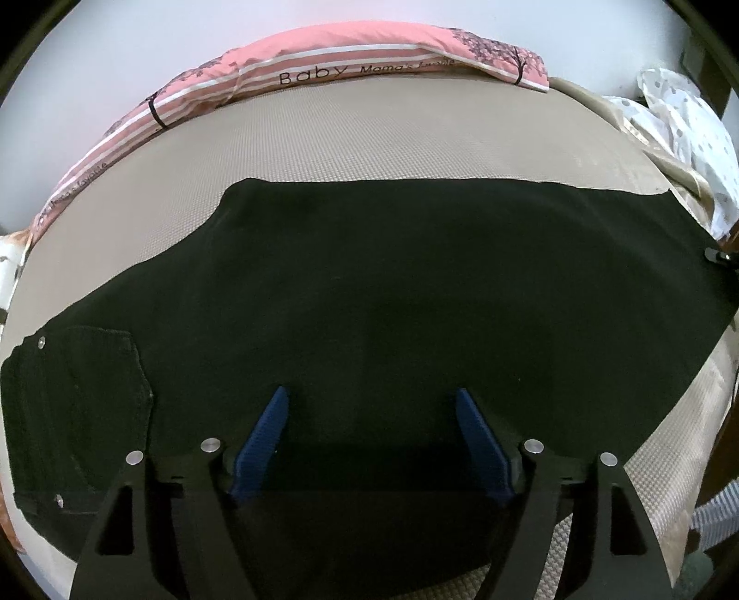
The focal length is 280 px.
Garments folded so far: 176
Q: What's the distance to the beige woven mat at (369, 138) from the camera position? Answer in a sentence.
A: That's 21.0 centimetres.
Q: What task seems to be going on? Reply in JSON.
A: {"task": "handling or folding a black garment"}
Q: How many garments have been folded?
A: So far, 176 garments have been folded.
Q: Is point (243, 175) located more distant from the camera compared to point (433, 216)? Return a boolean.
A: True
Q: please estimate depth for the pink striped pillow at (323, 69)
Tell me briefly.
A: Roughly 27.6 centimetres from the viewpoint.
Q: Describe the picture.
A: A black garment with a pocket lies on a beige textured surface in front of two gripper fingers, with a pink striped fabric item behind it.
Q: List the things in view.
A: Black garment, beige mat, pink striped fabric, white cloth, gripper fingers
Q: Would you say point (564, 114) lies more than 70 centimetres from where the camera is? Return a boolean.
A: False
